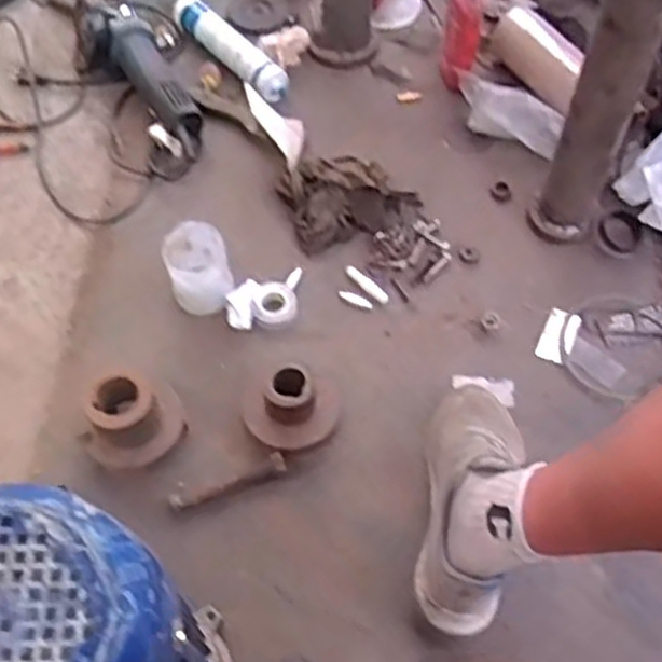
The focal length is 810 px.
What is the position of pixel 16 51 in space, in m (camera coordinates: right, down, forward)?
(-0.499, -0.439, 1.372)

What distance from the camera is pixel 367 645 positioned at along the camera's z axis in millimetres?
878

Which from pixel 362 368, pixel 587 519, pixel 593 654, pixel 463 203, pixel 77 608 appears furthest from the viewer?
pixel 463 203

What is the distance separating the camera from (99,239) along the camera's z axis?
1.190 m

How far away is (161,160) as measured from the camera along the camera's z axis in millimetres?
1254

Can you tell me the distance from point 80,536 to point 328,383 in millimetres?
594

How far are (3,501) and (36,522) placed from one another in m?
0.024

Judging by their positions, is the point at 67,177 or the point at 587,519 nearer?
the point at 587,519

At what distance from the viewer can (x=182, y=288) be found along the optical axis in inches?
41.55

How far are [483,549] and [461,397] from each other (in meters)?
0.243

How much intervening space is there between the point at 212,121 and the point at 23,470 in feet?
1.932

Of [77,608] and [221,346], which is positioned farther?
[221,346]

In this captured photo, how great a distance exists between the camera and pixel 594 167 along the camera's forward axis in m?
1.095

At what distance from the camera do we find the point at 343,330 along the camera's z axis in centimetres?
109.9

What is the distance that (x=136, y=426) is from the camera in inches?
36.26

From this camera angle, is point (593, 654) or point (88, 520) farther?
point (593, 654)

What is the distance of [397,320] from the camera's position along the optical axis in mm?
1111

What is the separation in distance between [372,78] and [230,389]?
62.2 centimetres

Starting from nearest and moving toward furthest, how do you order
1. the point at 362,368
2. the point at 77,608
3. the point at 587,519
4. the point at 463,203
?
1. the point at 77,608
2. the point at 587,519
3. the point at 362,368
4. the point at 463,203

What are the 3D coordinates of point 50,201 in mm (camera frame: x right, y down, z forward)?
(-410, -186, 1232)

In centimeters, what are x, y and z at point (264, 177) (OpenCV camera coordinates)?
(-9.5, -22.0, 121.9)

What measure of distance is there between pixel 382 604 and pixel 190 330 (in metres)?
0.440

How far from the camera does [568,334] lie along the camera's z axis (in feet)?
3.603
